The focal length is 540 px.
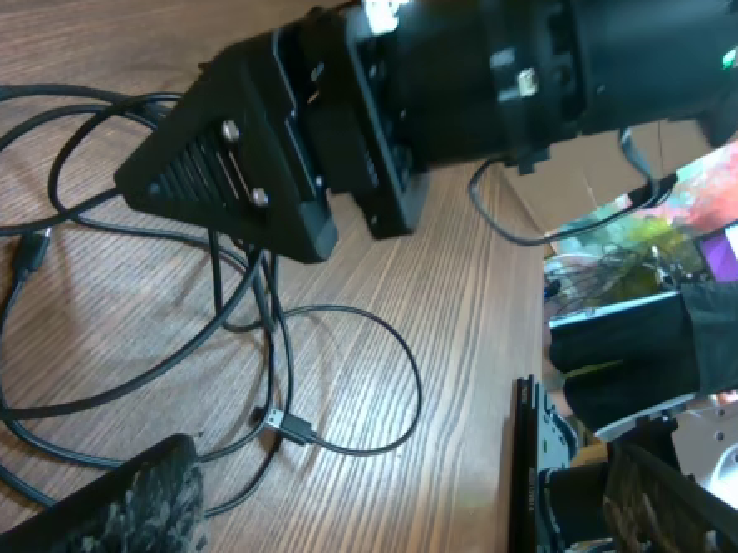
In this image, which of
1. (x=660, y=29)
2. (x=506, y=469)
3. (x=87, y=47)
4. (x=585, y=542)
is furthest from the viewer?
(x=506, y=469)

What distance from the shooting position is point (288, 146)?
15.5cm

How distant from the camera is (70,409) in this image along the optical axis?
22.3cm

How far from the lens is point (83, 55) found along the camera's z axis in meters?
0.309

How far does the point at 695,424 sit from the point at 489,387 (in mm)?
195

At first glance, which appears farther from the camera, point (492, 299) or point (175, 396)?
point (492, 299)

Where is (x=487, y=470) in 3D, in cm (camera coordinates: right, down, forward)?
(10.6, 17.3, 47.2)

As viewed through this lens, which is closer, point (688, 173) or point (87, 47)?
point (87, 47)

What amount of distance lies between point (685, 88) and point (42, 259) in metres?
0.260

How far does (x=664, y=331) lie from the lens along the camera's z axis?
155.6 cm

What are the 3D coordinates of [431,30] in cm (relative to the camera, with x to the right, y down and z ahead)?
(1.9, -7.4, 16.1)

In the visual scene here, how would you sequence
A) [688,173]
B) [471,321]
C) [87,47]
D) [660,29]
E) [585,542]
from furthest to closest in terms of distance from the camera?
[688,173] > [471,321] > [585,542] > [87,47] > [660,29]

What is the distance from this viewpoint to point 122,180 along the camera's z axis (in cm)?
19.2

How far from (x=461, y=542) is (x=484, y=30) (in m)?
0.369

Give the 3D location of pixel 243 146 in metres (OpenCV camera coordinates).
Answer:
(-0.037, -0.038, 0.163)

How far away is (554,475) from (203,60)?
451 millimetres

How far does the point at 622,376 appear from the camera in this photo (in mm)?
1685

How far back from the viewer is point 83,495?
7.2cm

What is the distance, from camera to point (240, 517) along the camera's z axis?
272 millimetres

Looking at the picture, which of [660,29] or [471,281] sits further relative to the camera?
[471,281]

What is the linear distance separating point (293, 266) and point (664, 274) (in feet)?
7.449

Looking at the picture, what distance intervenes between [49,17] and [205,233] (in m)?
0.140

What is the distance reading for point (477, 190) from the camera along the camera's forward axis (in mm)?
736
